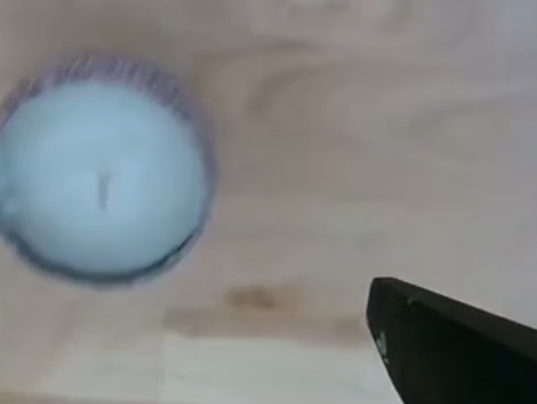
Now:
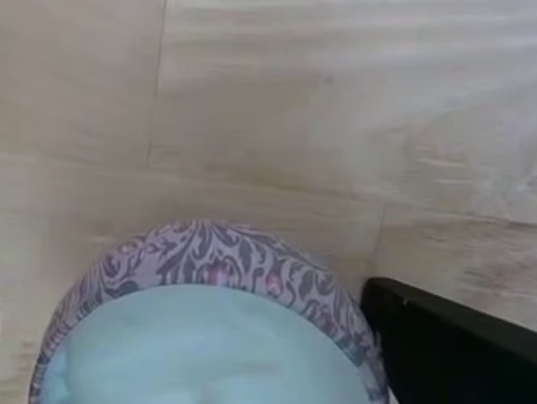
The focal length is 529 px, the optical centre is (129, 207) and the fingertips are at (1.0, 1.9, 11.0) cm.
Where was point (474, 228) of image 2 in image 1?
[260, 49]
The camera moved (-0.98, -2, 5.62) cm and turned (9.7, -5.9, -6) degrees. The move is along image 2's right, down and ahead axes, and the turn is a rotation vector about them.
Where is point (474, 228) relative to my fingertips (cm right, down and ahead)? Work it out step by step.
Match in image 1: (260, 49)
Lens distortion: small
Without the rotation = (260, 49) rotated by (-9.7, 5.9, 6) degrees = (325, 156)
Parallax in x = 325 - 474 = -149 px
Pixels from centre = 325 - 129 = 196 px
Depth = (focal length * move right - pixels from centre * move ahead) / parallax = (529 * (-0.98) - 196 * 5.62) / (-149) = (-518.42 - 1101.52) / (-149) = -1619.94 / (-149) = 10.9 cm
Right of the camera = (x - centre x) * depth / focal length = (474 - 129) * 10.9 / 529 = 7.1 cm
Down from the camera = (y - centre y) * depth / focal length = (228 - 207) * 10.9 / 529 = 0.4 cm
Offset = (right, down, depth) - fingertips = (7.1, 0.4, 10.9) - (1.0, 1.9, 11.0) = (6.1, -1.5, -0.1) cm
Between the fingers? no
